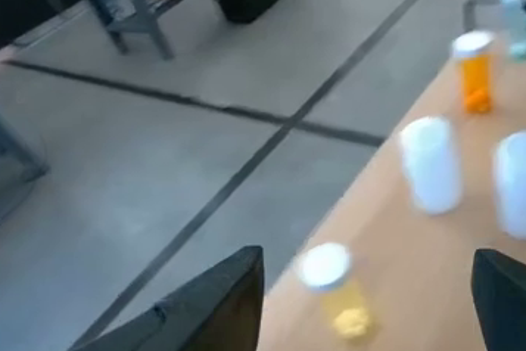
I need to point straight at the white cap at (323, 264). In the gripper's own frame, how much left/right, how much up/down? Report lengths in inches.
To line the gripper up with the white cap at (323, 264) in its own frame, it should move 0.6 inches left and 2.6 inches down.
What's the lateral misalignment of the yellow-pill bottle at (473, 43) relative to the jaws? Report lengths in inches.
To be in line with the yellow-pill bottle at (473, 43), the fingertips should slide 3.7 inches right.
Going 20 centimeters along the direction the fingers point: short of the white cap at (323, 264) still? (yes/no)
No
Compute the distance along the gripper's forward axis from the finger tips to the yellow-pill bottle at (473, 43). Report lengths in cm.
Ignoring sideways offset, the yellow-pill bottle at (473, 43) is ahead of the fingertips along the tool axis by 28.3 centimeters.
